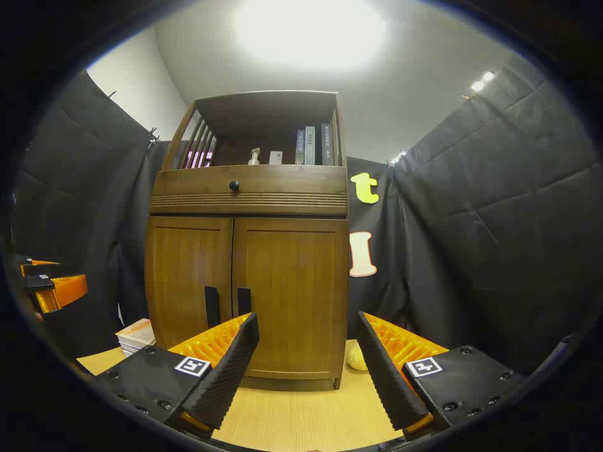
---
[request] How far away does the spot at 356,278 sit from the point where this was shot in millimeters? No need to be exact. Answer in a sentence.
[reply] Seen from the camera, the spot at 356,278 lies at a depth of 1157 millimetres.
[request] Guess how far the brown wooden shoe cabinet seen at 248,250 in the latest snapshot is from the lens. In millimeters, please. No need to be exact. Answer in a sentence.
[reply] The brown wooden shoe cabinet seen at 248,250 in the latest snapshot has a depth from the camera of 445 millimetres.
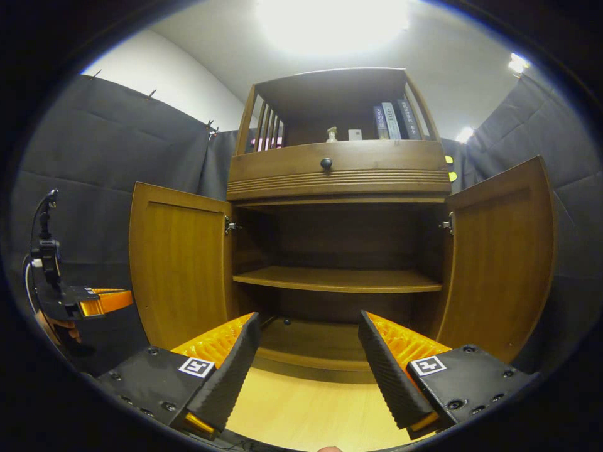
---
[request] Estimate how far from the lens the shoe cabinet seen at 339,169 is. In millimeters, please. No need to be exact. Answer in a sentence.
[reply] The shoe cabinet seen at 339,169 appears at a camera distance of 424 millimetres.
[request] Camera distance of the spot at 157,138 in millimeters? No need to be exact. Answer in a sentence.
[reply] From the lens, the spot at 157,138 is about 810 millimetres away.
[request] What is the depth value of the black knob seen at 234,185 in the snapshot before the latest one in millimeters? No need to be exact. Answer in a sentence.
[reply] The picture puts the black knob seen at 234,185 in the snapshot before the latest one at a depth of 457 millimetres.
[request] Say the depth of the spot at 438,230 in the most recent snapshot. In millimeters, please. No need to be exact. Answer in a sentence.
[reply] The depth at the spot at 438,230 in the most recent snapshot is 410 millimetres.
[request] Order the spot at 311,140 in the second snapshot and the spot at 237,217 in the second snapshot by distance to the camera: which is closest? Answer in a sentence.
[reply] Out of the spot at 311,140 in the second snapshot and the spot at 237,217 in the second snapshot, closest to the camera is the spot at 237,217 in the second snapshot.
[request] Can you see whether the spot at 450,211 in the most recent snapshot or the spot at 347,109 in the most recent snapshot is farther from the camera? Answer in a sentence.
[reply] Between the spot at 450,211 in the most recent snapshot and the spot at 347,109 in the most recent snapshot, the more distant from the lens is the spot at 347,109 in the most recent snapshot.
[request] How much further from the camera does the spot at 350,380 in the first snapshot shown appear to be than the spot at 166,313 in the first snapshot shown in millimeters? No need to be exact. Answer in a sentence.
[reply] The spot at 350,380 in the first snapshot shown sits deeper in the scene than the spot at 166,313 in the first snapshot shown, by 81 millimetres.
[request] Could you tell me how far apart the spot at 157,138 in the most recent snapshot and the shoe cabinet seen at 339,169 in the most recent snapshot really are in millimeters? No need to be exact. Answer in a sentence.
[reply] The vector from the spot at 157,138 in the most recent snapshot to the shoe cabinet seen at 339,169 in the most recent snapshot has a length of 1052 millimetres.
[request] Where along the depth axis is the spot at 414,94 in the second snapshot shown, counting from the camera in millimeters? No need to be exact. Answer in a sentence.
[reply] The spot at 414,94 in the second snapshot shown has a depth from the camera of 423 millimetres.
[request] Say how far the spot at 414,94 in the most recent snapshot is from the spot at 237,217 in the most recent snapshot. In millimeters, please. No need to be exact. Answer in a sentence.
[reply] The real-world distance between the spot at 414,94 in the most recent snapshot and the spot at 237,217 in the most recent snapshot is approximately 686 millimetres.
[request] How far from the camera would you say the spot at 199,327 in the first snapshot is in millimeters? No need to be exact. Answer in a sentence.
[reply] Along the camera's viewing axis, the spot at 199,327 in the first snapshot is 402 millimetres out.
